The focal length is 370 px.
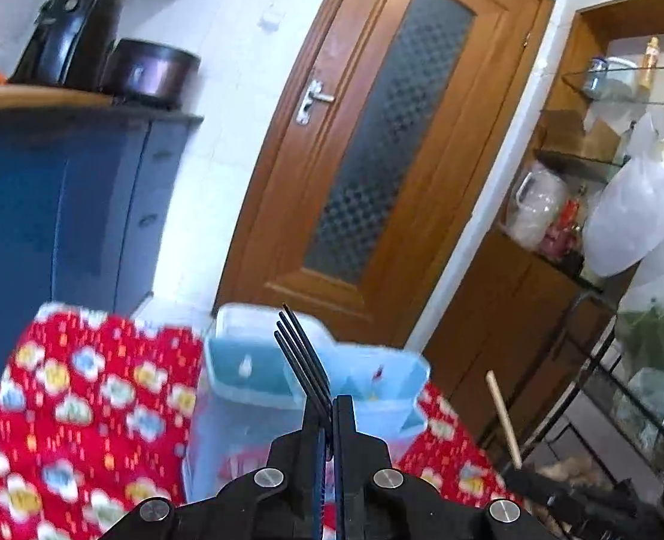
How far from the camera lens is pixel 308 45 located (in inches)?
47.09

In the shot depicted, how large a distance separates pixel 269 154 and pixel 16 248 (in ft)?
3.26

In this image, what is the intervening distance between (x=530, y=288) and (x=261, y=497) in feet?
3.70

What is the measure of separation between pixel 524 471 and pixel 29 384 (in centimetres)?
43.4

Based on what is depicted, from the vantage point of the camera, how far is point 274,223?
143.9 centimetres

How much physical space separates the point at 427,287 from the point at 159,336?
130.9cm

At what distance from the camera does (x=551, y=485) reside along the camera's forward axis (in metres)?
0.17

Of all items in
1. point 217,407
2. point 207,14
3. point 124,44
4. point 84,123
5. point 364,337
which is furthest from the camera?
point 364,337

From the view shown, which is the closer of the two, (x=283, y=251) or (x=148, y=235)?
(x=148, y=235)

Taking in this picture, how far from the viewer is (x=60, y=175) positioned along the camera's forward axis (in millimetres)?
557

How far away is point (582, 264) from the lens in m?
0.92

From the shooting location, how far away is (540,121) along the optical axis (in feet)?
3.94

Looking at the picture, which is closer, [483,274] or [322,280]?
[483,274]

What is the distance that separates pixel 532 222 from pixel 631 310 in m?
0.78

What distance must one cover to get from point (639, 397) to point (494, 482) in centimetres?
23.3

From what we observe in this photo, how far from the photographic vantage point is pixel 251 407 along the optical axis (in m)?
0.21

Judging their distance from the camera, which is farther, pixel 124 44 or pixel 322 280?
pixel 322 280

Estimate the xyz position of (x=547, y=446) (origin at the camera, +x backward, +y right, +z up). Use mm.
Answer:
(-615, 455, -356)

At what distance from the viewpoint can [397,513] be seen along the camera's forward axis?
65 mm

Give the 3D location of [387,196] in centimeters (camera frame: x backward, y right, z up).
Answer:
(-143.6, 21.6, 29.1)

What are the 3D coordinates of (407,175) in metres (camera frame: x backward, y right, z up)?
(-1.404, 0.293, 0.372)

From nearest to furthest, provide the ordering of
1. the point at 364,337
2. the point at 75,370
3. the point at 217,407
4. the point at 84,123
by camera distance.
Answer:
1. the point at 217,407
2. the point at 75,370
3. the point at 84,123
4. the point at 364,337

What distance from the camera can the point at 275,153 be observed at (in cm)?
133.8
